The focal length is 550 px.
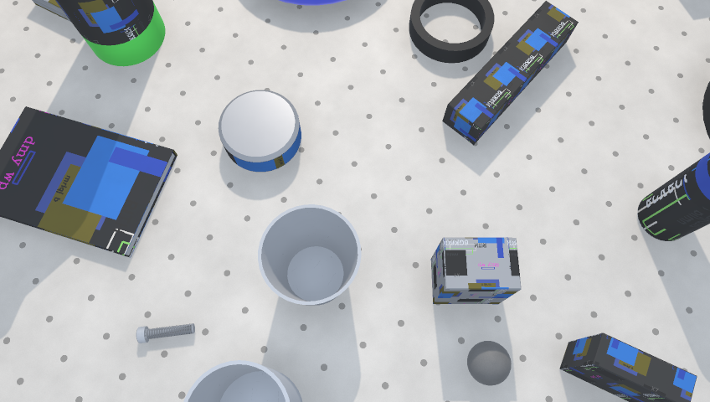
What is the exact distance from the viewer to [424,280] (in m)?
0.55

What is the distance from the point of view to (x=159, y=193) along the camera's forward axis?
0.58 meters

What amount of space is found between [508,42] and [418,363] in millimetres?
356

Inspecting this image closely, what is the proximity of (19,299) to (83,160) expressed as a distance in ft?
0.50

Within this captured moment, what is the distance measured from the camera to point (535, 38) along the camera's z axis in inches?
23.90

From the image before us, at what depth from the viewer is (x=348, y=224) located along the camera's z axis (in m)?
0.48

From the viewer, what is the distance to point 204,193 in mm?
584

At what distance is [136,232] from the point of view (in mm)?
561

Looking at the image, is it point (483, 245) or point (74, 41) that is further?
point (74, 41)

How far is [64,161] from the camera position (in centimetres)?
58.1

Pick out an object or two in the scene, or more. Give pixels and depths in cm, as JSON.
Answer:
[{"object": "box", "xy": [475, 270], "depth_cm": 47.6}, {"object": "book", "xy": [80, 180], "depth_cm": 57.3}, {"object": "can", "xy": [260, 131], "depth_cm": 57.1}]

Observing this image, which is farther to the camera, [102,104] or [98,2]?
[102,104]

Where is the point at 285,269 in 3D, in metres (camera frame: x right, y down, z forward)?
(-0.069, 0.068, 0.544)

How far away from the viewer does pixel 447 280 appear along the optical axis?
473mm

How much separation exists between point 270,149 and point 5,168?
0.922ft

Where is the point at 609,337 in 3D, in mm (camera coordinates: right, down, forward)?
(212, 114, 459)

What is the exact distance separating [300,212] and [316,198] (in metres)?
0.09

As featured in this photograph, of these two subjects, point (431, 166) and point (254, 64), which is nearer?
point (431, 166)
